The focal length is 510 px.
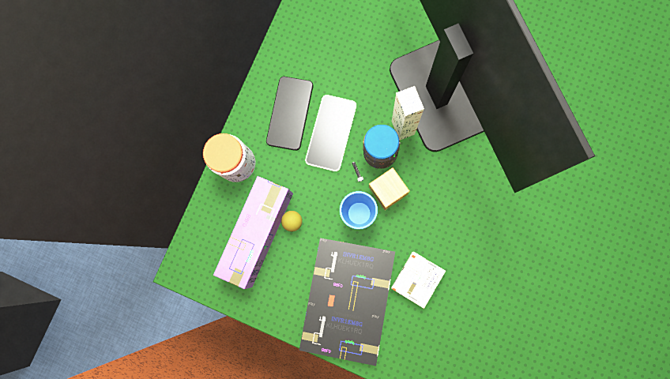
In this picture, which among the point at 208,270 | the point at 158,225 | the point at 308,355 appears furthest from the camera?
the point at 308,355

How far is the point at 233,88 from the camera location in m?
1.73

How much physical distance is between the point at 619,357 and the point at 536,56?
68.7cm

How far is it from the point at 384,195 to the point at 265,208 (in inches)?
9.22

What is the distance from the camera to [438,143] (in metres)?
1.07

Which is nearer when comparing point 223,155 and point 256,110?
point 223,155

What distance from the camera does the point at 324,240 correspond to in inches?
41.18

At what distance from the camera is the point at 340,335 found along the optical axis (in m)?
1.02

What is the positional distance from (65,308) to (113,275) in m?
0.23

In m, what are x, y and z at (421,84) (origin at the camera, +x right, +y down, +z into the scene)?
(0.182, -0.221, 1.086)

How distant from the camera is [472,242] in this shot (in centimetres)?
104.4

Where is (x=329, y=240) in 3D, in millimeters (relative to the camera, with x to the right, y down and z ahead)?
(-10, 103, 1045)

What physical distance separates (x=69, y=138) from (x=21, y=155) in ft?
0.38

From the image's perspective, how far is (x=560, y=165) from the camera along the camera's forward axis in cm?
68.0

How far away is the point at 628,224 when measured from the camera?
102.9 cm

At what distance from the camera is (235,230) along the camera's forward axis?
1.01 metres

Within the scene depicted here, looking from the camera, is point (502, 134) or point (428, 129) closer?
point (502, 134)

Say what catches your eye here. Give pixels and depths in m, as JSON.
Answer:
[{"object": "box", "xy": [254, 234], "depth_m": 1.006}, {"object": "ball", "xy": [291, 221], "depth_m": 1.031}, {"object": "block", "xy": [389, 189], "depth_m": 1.012}, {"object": "phone", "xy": [331, 133], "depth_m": 1.086}]
